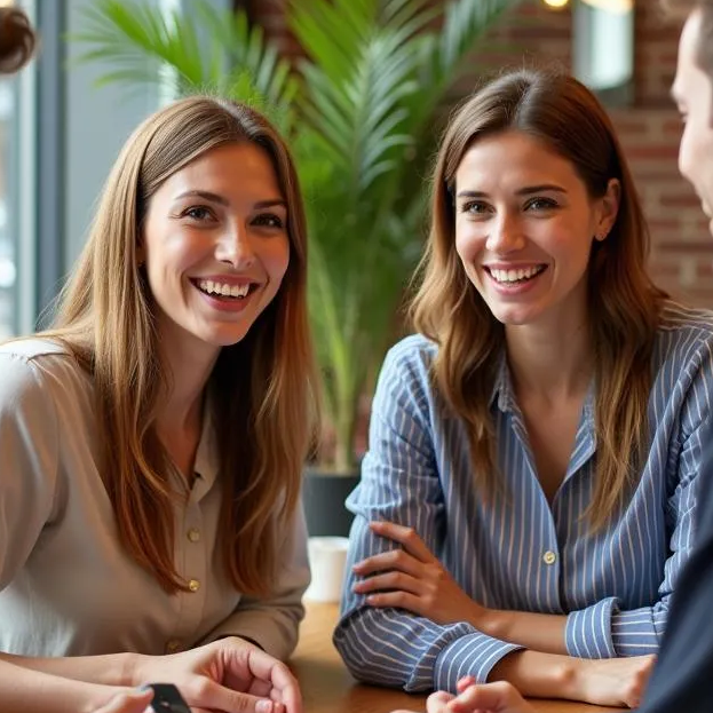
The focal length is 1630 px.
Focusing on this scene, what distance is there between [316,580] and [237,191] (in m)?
0.89

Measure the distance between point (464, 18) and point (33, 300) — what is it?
59.4 inches

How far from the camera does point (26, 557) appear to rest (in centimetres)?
204

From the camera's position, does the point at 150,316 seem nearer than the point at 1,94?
Yes

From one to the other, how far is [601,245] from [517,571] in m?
0.53

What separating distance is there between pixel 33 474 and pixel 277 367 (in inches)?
18.3

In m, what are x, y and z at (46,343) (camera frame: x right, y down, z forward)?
(-0.41, -0.02, 2.12)

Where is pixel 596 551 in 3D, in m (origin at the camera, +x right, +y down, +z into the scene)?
(0.35, 0.28, 2.36)

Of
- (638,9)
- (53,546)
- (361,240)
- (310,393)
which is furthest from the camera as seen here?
(638,9)

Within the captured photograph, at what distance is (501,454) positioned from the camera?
8.04 feet

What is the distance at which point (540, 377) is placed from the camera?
2.52 m

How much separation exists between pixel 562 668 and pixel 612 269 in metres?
0.69

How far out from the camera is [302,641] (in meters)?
2.49

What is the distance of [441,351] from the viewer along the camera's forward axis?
2.53 meters

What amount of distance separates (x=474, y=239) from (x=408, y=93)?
1.84 m

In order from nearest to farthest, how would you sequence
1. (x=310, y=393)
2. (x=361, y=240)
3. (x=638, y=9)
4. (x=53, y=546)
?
(x=53, y=546)
(x=310, y=393)
(x=361, y=240)
(x=638, y=9)

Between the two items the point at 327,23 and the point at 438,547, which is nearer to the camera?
the point at 438,547

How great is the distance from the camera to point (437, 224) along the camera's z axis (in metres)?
2.55

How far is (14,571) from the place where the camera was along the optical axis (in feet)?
6.62

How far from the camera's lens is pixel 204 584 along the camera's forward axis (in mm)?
2200

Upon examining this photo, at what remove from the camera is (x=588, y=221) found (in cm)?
248

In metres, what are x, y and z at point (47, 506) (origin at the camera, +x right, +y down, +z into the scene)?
(-0.38, 0.19, 2.00)

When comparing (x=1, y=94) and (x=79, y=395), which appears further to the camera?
(x=1, y=94)
